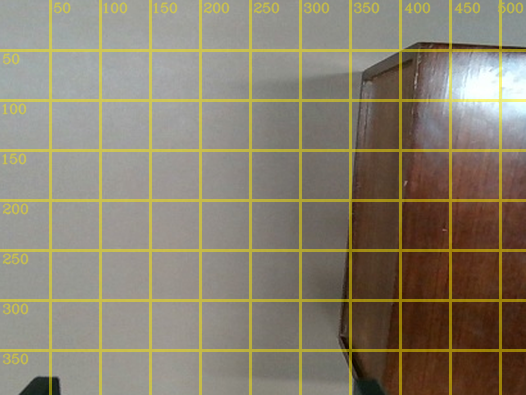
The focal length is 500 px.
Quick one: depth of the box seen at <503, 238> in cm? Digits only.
42.7
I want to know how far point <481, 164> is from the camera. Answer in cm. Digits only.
41.9
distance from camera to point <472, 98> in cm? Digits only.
41.2
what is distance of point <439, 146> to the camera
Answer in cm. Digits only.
41.6
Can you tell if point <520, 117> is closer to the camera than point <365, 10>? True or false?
True.
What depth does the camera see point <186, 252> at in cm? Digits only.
63.7
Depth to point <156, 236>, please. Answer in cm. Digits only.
63.3
